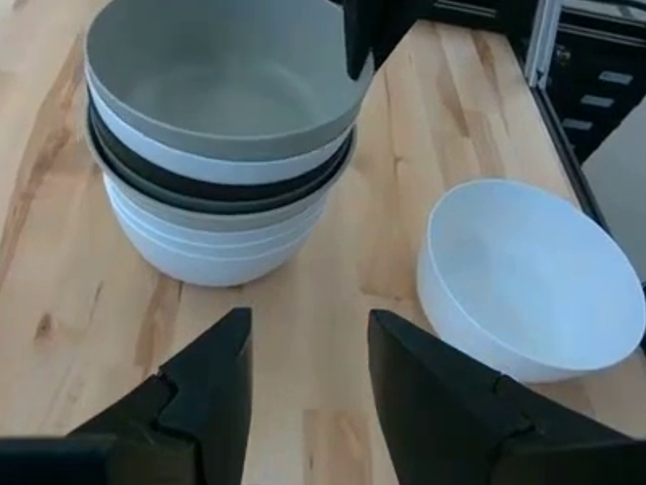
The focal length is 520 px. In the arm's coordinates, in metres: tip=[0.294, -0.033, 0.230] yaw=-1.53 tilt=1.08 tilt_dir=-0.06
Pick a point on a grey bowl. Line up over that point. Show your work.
Grey bowl: pixel (215, 46)
Where the gripper would land: below the image
Gap right in the image ≈ -0.028 m
Gap up in the image ≈ 0.266 m
Image right, in the arm's axes = (cos(yaw), sin(yaw)) = (cos(-1.53), sin(-1.53)) = (0.041, -0.999)
Image up, in the arm's axes = (-sin(yaw), cos(yaw)) = (0.999, 0.041)
Move = gap right * image right + gap up * image up = -0.028 * (0.041, -0.999) + 0.266 * (0.999, 0.041) = (0.265, 0.039) m
Target = tip + move = (0.294, -0.033) + (0.265, 0.039) = (0.559, 0.006) m
Distance to move = sqrt(0.265^2 + 0.039^2) = 0.268 m
Lined up before the move (within 0.02 m)? 0.268 >= 0.02, so no
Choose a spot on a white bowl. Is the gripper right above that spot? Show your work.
White bowl: pixel (530, 293)
Where the gripper would land: below the image
Gap right in the image ≈ 0.243 m
Gap up in the image ≈ 0.186 m
Image right, in the arm's axes = (cos(yaw), sin(yaw)) = (cos(-1.53), sin(-1.53)) = (0.041, -0.999)
Image up, in the arm's axes = (-sin(yaw), cos(yaw)) = (0.999, 0.041)
Move = gap right * image right + gap up * image up = 0.243 * (0.041, -0.999) + 0.186 * (0.999, 0.041) = (0.196, -0.235) m
Target = tip + move = (0.294, -0.033) + (0.196, -0.235) = (0.490, -0.268) m
Distance to move = sqrt(0.196^2 + (-0.235)^2) = 0.306 m
Lined up (within 0.02 m)? 0.306 >= 0.02, so no
